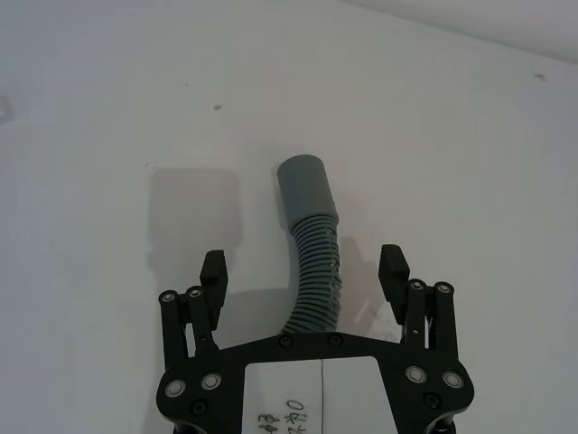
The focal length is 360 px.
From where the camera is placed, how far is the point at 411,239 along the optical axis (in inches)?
7.20

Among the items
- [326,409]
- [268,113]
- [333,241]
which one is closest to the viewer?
[326,409]

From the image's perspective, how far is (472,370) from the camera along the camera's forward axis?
15.5 cm

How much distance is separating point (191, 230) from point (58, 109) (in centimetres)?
11.2

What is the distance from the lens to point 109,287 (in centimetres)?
16.3

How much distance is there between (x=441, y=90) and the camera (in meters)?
0.233

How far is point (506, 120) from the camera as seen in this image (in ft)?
0.732

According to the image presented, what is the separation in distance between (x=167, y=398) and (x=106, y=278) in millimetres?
85

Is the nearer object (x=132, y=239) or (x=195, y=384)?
(x=195, y=384)

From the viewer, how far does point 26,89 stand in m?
0.207

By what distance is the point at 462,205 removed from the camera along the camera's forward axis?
192 millimetres

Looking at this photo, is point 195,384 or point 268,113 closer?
point 195,384

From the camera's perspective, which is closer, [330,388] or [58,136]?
[330,388]

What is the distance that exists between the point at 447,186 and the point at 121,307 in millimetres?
178

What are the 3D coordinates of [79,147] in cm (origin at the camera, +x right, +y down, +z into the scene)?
(-11.6, -3.8, 19.4)

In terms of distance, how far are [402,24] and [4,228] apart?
0.929ft

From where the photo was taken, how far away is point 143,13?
24.4cm

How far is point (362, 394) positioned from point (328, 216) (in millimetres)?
82

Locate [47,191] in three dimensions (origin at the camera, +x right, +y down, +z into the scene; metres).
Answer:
(-0.125, -0.013, 0.181)

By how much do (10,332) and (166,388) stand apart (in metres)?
0.094

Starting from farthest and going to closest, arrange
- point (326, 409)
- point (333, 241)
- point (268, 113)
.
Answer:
point (268, 113) → point (333, 241) → point (326, 409)

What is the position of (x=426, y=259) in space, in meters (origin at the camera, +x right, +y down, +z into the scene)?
(0.068, 0.022, 0.178)

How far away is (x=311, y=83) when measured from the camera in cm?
23.0
